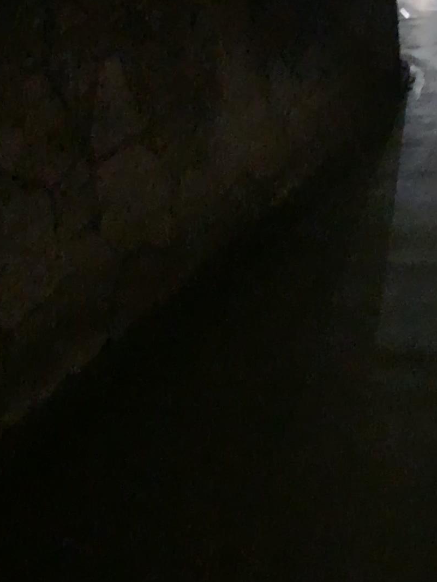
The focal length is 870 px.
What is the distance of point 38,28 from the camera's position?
3050 mm

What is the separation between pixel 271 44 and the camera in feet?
16.1

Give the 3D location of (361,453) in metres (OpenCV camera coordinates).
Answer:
(0.43, 0.49, 2.59)

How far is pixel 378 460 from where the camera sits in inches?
100

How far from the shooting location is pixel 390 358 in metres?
3.13

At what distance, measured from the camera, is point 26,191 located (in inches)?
120

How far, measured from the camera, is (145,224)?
12.3 ft

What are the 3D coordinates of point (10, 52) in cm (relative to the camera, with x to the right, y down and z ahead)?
(-69, -79, 292)

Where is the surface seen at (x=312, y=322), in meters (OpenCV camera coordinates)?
(0.38, 0.13, 3.51)

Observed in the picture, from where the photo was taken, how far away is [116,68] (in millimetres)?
3496

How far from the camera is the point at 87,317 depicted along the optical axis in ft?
11.1

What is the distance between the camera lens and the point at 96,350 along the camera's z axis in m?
3.46
